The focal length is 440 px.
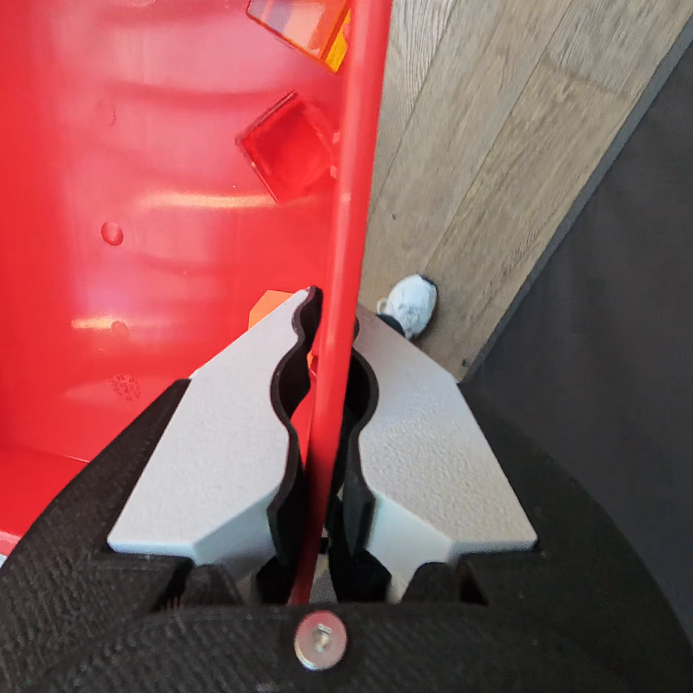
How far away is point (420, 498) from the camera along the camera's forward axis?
7.2cm

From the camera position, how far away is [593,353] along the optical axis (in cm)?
58.5

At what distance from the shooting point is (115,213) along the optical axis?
17.7 cm

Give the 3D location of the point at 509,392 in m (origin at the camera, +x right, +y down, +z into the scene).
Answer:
(0.296, 0.082, 0.821)

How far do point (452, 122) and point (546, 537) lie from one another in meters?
0.90

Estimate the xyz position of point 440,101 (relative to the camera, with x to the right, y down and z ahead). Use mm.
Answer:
(173, -458, 812)

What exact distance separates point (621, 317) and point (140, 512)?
0.61 metres

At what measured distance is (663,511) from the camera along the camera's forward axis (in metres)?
0.39

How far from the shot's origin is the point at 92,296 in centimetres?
19.4

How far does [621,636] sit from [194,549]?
0.185 ft

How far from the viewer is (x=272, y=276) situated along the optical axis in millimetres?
175

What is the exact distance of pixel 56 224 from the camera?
0.18m

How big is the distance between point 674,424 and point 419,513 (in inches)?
17.62

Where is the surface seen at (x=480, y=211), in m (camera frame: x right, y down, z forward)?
(0.274, -0.282, 0.914)

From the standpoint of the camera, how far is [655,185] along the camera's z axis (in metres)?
0.57

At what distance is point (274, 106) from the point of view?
14.9 cm
